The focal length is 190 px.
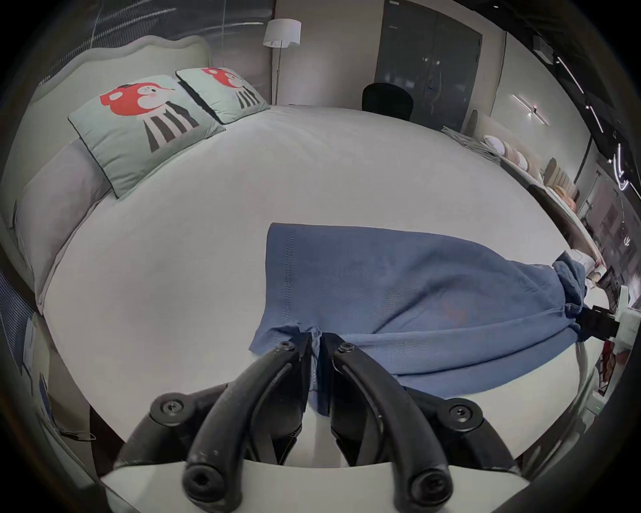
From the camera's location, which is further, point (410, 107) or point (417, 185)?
point (410, 107)

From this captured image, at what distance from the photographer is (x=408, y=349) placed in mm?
133

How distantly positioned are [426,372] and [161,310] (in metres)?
0.241

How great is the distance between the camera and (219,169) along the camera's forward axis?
292mm

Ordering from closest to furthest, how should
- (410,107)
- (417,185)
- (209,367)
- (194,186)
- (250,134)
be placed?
(209,367)
(194,186)
(417,185)
(250,134)
(410,107)

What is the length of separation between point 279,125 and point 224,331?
2.053 ft

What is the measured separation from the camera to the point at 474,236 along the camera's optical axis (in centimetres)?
21.8

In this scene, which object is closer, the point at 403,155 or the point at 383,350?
the point at 383,350

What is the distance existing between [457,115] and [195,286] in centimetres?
338.1

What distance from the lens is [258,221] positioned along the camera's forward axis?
0.206m

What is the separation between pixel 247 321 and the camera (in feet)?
0.466

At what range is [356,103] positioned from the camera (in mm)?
1957

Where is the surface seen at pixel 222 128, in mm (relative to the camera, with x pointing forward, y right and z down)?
(483, -330, -426)

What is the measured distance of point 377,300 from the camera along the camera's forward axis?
16.2 cm

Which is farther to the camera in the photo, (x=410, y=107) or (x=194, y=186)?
(x=410, y=107)

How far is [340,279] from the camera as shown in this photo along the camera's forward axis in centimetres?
16.9

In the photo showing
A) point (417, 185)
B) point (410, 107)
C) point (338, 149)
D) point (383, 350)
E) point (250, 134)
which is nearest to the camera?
point (383, 350)

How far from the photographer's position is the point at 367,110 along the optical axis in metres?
1.374

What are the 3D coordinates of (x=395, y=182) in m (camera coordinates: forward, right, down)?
(0.289, 0.125, -0.124)

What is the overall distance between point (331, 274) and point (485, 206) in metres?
0.378

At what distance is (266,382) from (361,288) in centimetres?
12.0

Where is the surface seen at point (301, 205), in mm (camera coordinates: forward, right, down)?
(226, -24, -62)

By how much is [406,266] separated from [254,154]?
343 millimetres
